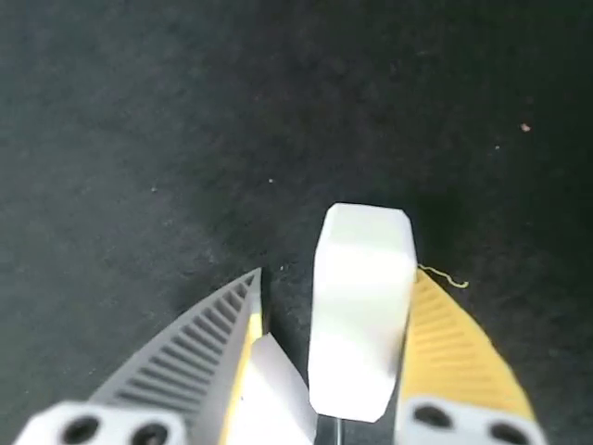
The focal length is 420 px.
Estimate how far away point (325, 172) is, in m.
0.14
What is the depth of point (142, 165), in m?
0.15
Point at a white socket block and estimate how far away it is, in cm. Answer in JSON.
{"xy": [365, 255], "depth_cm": 11.2}
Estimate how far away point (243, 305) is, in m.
0.11
